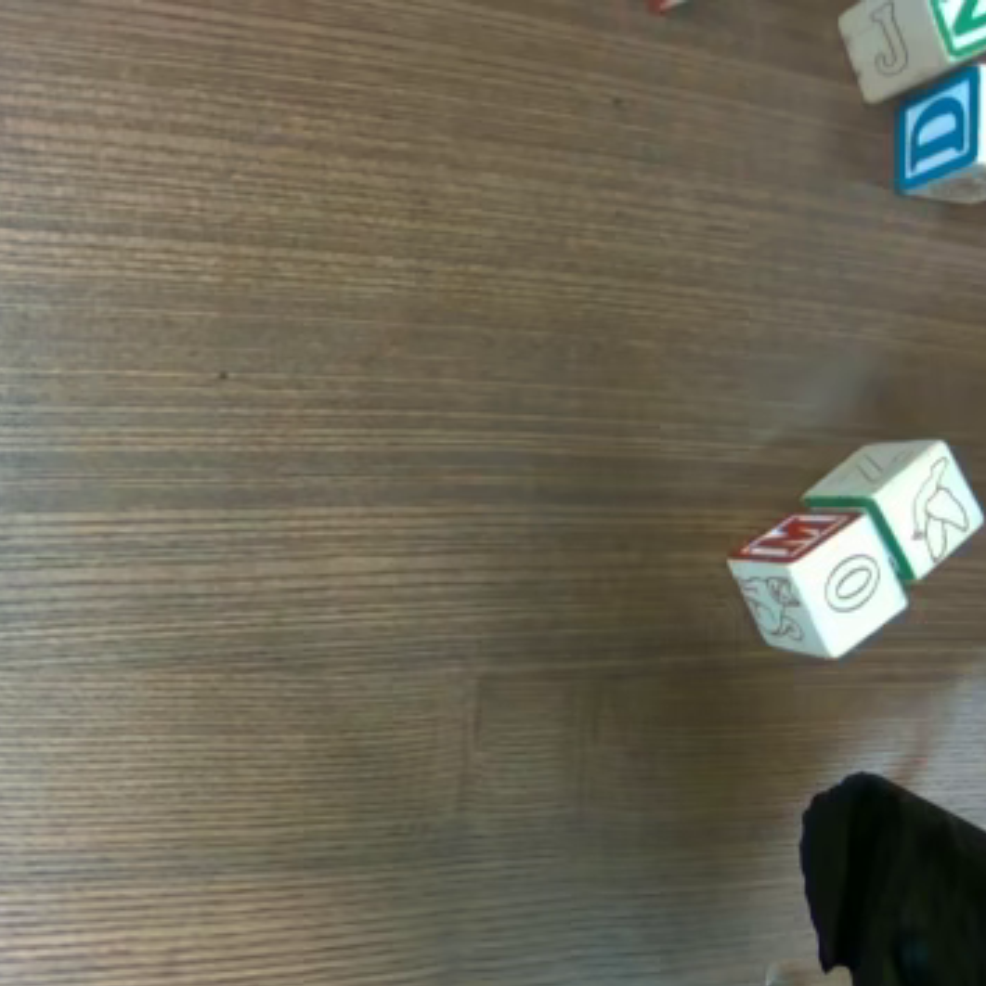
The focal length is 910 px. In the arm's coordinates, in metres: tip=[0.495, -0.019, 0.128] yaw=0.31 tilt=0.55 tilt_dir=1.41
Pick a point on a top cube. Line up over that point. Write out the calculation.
Top cube: pixel (909, 45)
Spot straight below the gripper: (241, 652)
Gap right in the picture ~ 0.192 m
Gap up in the picture ~ 0.177 m
Picture right, in the arm's axes = (cos(yaw), sin(yaw)) = (cos(0.31), sin(0.31)) = (0.952, 0.305)
Picture up, in the arm's axes = (-sin(yaw), cos(yaw)) = (-0.305, 0.952)
Move = gap right * picture right + gap up * picture up = 0.192 * (0.952, 0.305) + 0.177 * (-0.305, 0.952) = (0.129, 0.227) m
Target = tip + move = (0.495, -0.019) + (0.129, 0.227) = (0.624, 0.208) m
Distance to move = sqrt(0.129**2 + 0.227**2) = 0.261 m
Lined up before moving (within 0.02 m)? 0.261 >= 0.02, so no
